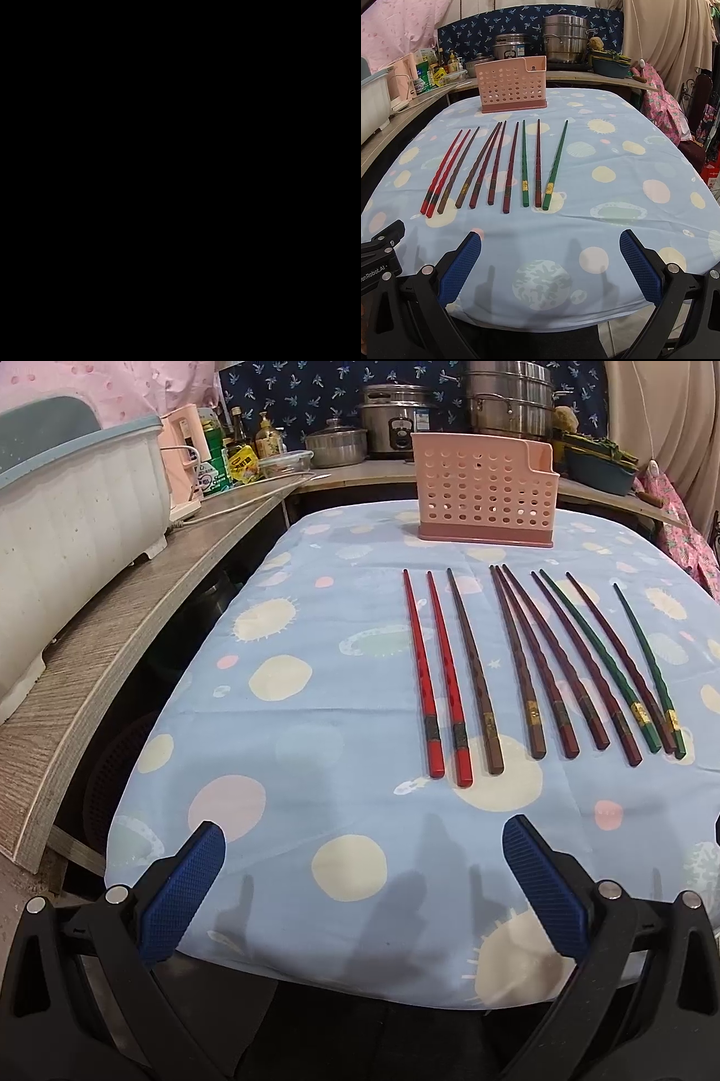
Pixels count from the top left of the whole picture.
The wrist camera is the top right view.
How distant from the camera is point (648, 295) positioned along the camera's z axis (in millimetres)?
57

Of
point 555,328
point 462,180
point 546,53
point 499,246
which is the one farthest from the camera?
point 546,53

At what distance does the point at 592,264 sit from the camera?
14.5cm

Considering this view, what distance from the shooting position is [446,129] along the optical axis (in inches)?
15.61

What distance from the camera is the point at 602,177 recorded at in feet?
0.76

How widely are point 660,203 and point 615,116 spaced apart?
279mm

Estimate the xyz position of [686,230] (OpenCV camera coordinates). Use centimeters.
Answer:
(18.6, 6.3, 15.2)

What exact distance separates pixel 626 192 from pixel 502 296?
193 millimetres

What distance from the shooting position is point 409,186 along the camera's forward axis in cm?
24.6

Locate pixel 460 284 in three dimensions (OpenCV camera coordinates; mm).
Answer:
(-45, 56, 73)

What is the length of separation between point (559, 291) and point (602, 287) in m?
0.04

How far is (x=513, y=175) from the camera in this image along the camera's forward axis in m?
0.24

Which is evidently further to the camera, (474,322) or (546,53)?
(546,53)

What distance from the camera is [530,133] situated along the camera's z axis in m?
0.33

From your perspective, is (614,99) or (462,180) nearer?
(462,180)

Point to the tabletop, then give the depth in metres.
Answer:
(619, 171), 0.238 metres

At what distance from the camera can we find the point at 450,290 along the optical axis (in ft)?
0.20

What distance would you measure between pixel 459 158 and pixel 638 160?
317 millimetres
